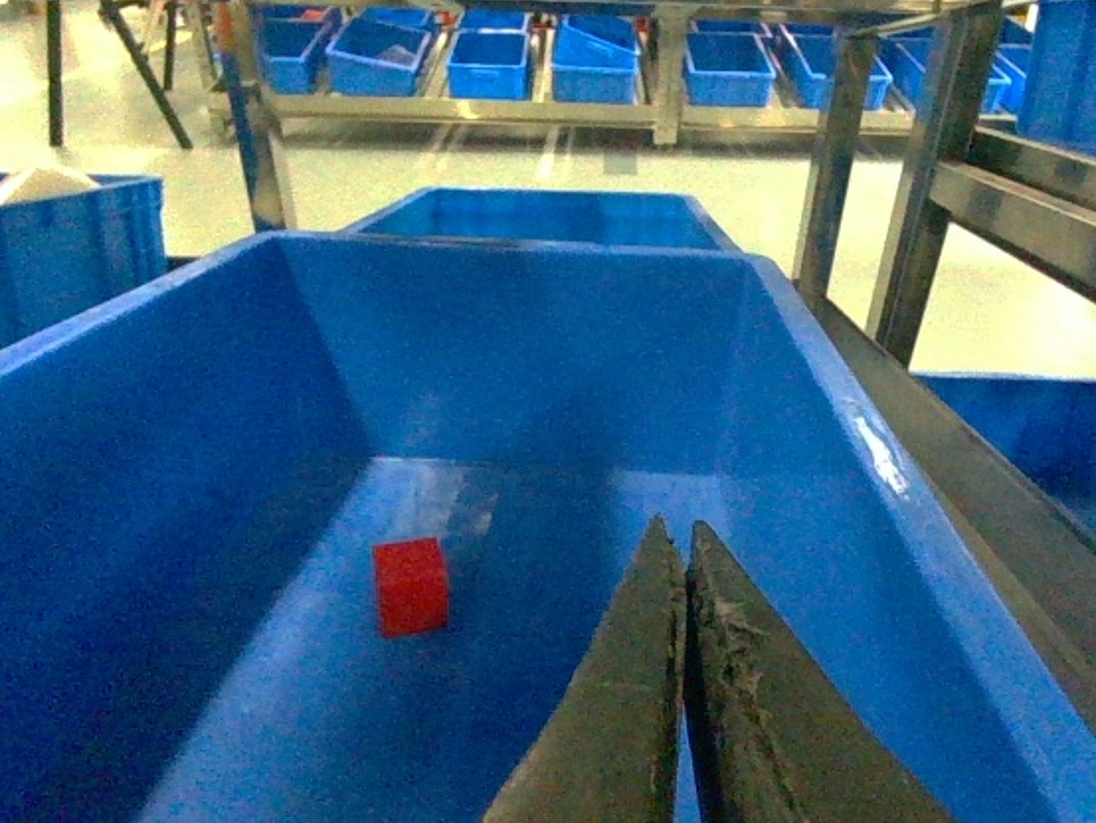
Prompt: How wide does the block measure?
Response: Roughly 3.7 centimeters

